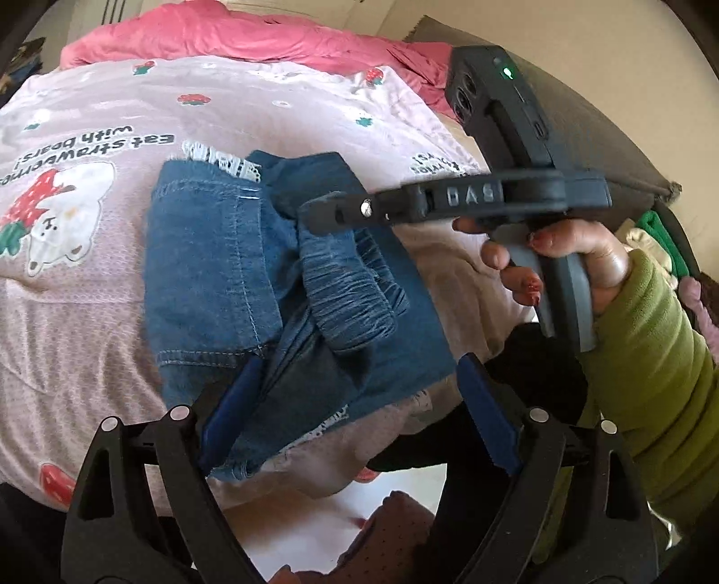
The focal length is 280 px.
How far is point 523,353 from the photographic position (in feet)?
0.847

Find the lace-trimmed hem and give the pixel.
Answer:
(333, 418)

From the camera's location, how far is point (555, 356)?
0.789 feet

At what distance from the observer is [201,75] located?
358 mm

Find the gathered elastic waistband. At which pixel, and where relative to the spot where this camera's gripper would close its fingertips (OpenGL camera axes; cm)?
(355,292), offset (-0.1, 3.2, -0.2)

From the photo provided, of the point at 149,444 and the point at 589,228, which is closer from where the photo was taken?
the point at 149,444

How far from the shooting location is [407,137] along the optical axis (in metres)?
0.467

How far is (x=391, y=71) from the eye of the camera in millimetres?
556

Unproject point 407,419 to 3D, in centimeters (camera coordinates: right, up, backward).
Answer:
(3.6, -10.0, -19.0)

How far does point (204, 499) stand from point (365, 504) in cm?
64.6

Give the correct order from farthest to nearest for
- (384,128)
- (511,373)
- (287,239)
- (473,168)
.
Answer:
1. (473,168)
2. (384,128)
3. (511,373)
4. (287,239)

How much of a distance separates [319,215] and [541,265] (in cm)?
13.6

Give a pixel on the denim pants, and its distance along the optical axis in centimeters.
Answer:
[252,279], 12.7 centimeters

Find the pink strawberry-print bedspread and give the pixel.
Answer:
[90,315]

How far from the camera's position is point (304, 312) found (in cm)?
12.8

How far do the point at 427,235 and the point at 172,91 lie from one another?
46.0cm

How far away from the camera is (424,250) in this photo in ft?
0.860

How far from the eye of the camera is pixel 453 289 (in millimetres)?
246

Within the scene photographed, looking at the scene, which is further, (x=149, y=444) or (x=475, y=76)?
(x=475, y=76)

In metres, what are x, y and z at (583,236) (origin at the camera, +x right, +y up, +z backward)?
(0.117, 0.026, -0.107)

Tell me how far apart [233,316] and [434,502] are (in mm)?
769
